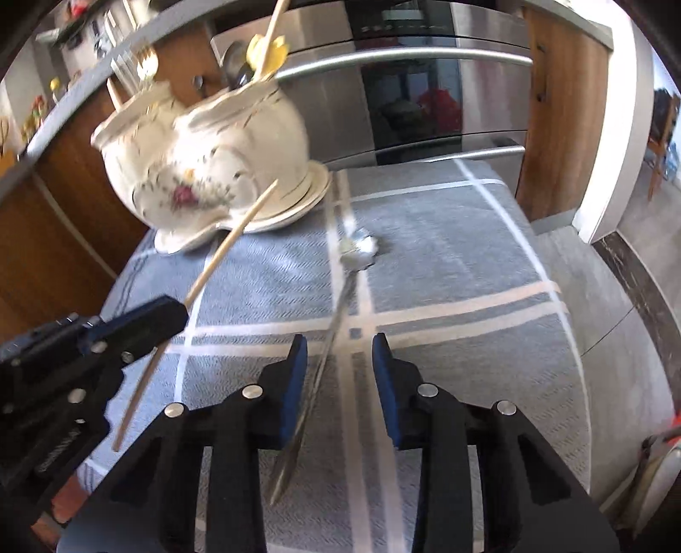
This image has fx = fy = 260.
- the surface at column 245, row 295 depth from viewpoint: 18 centimetres
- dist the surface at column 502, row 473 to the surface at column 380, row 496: 7 centimetres
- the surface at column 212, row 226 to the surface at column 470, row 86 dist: 50 centimetres
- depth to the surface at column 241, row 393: 8 centimetres
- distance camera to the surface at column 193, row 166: 15 centimetres
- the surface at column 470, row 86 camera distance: 34 centimetres
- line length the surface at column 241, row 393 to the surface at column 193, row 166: 15 centimetres
